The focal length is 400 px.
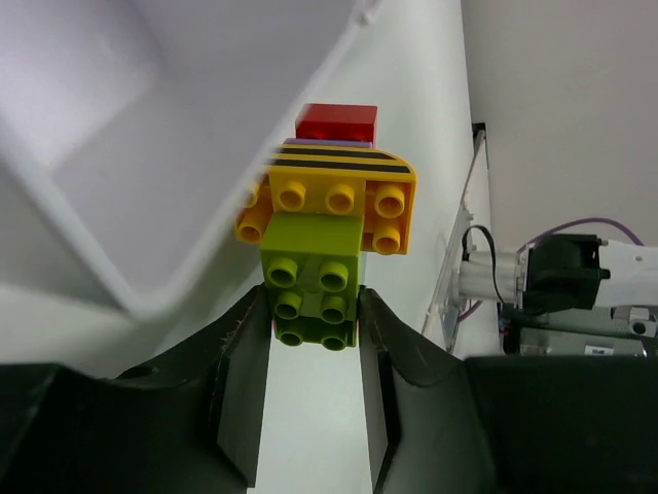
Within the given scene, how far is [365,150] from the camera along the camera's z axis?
5.60 inches

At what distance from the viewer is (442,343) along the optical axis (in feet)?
1.59

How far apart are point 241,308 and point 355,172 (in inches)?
2.15

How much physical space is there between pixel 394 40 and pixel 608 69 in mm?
443

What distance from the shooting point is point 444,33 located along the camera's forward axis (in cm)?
47.0

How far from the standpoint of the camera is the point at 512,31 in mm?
592

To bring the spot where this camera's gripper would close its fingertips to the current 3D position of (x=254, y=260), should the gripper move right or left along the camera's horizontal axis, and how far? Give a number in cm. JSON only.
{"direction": "left", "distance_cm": 2.8}

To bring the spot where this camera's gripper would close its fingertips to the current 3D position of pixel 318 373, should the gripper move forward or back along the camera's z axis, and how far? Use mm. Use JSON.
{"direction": "forward", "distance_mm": 83}

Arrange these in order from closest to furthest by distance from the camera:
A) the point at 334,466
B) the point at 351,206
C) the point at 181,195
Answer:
the point at 181,195 < the point at 351,206 < the point at 334,466

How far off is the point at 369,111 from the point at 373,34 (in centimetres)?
15.8

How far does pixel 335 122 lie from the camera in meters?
0.16

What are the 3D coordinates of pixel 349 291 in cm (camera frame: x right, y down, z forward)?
(0.5, 1.5, 13.5)

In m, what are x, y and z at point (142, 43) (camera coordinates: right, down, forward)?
(-0.056, -0.060, 0.117)

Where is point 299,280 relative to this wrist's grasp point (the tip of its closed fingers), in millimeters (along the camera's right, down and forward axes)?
(-4, -8, -16)

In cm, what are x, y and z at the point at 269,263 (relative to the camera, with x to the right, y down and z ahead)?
(-2.0, 0.5, 13.0)

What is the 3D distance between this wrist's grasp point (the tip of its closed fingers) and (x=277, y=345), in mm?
59

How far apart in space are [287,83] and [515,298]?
46.8 centimetres

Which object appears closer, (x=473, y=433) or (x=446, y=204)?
(x=473, y=433)

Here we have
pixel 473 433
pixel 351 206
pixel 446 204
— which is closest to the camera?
pixel 473 433

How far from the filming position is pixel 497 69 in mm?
633

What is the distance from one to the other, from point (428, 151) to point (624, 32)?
1.229 ft

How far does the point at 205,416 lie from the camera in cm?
7.0

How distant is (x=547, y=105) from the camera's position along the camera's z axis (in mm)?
640

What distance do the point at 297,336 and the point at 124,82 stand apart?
3.86 inches

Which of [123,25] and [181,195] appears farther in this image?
[123,25]

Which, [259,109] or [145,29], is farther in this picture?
[145,29]

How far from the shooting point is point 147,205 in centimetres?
7.6
